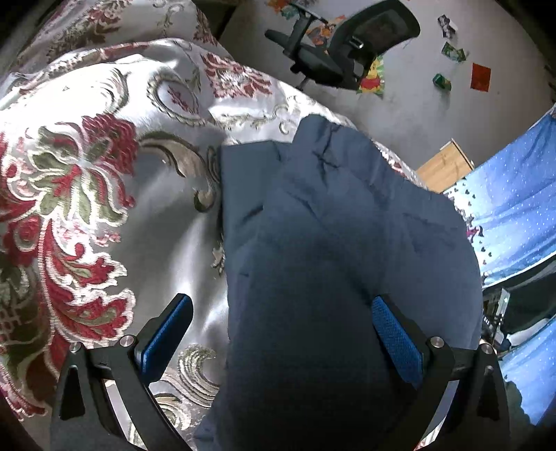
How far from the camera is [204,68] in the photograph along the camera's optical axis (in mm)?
264

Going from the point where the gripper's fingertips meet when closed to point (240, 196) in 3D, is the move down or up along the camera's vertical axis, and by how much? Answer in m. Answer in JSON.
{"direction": "up", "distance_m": 0.063}

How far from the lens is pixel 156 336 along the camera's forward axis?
0.067 metres

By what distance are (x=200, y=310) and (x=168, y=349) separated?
0.058 metres

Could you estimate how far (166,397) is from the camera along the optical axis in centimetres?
8.7

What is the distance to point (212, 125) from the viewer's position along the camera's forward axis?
17.4cm

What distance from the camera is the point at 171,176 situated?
0.115m

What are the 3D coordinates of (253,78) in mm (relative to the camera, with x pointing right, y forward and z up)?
(-49, 329, 297)

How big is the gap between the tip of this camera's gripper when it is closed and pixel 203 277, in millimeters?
52

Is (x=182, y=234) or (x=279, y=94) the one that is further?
(x=279, y=94)

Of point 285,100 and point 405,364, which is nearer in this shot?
point 405,364

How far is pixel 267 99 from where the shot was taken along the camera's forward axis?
0.326 m

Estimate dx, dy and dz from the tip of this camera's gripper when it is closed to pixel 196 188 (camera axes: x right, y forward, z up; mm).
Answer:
(-56, 5, 65)

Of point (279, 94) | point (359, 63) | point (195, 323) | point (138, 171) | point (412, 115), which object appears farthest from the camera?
point (412, 115)

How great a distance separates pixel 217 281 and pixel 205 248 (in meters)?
0.026

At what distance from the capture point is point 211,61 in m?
0.285

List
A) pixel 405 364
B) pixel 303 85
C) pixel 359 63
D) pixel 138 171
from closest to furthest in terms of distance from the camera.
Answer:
pixel 405 364 → pixel 138 171 → pixel 359 63 → pixel 303 85

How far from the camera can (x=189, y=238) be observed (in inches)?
5.21

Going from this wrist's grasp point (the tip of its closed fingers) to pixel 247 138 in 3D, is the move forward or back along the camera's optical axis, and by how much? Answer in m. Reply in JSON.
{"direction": "forward", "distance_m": 0.119}

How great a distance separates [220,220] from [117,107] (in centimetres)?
11.3

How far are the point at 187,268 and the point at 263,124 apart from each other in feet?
0.807

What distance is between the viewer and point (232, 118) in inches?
10.30

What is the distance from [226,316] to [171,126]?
0.138m

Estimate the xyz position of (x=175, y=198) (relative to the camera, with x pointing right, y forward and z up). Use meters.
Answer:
(-0.063, 0.119, 0.021)

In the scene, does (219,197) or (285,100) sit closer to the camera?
(219,197)

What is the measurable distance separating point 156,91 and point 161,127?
4.0 cm

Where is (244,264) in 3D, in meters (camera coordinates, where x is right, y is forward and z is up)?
(-0.022, 0.135, -0.020)
